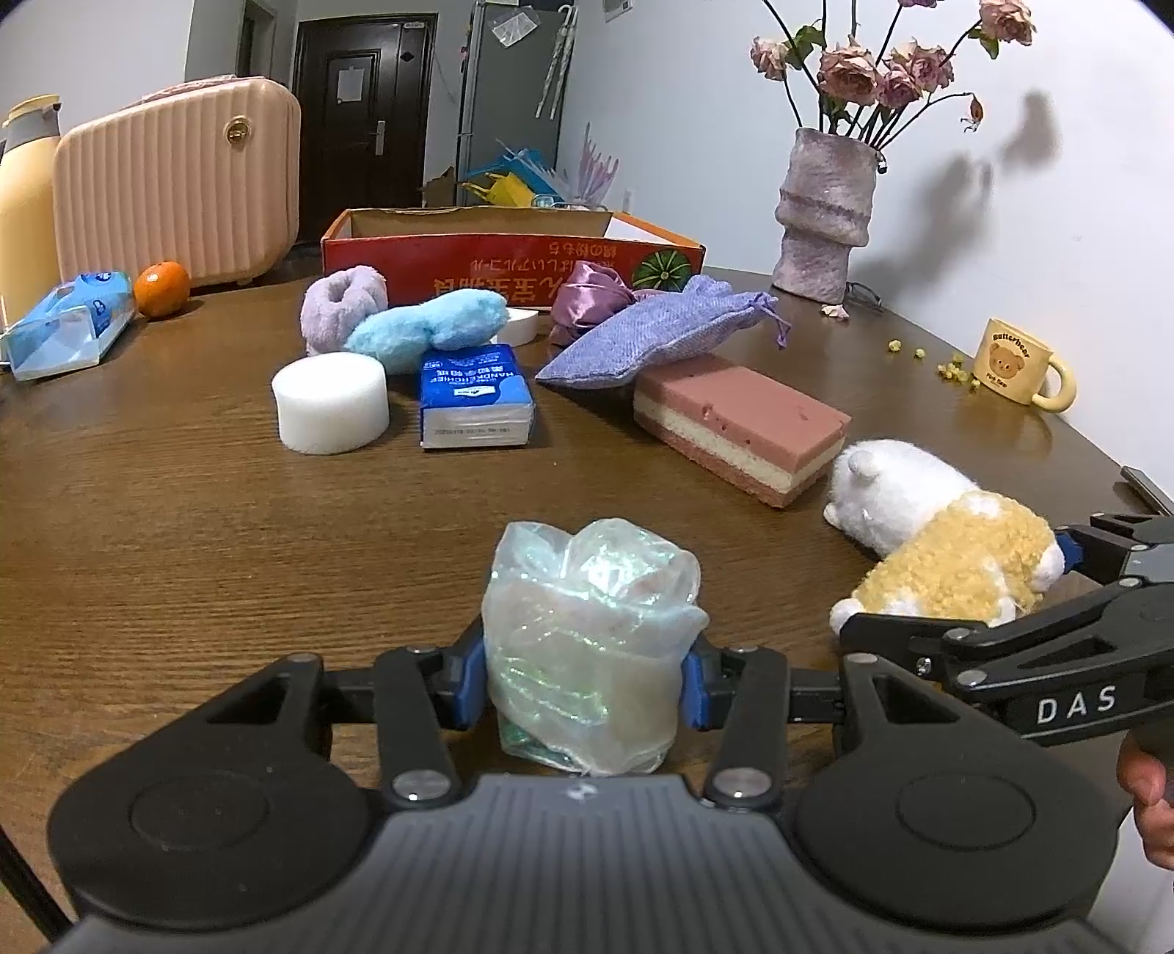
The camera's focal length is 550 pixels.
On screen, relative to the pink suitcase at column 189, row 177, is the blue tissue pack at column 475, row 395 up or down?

down

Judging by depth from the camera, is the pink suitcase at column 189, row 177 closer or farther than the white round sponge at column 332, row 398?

farther

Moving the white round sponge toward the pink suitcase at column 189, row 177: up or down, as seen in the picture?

up

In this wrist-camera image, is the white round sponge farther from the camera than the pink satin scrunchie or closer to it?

closer

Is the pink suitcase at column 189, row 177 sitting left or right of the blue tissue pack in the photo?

left

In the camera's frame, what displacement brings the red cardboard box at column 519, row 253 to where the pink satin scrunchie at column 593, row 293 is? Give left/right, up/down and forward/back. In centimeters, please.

right by 5.7; down by 5.4; back by 4.9

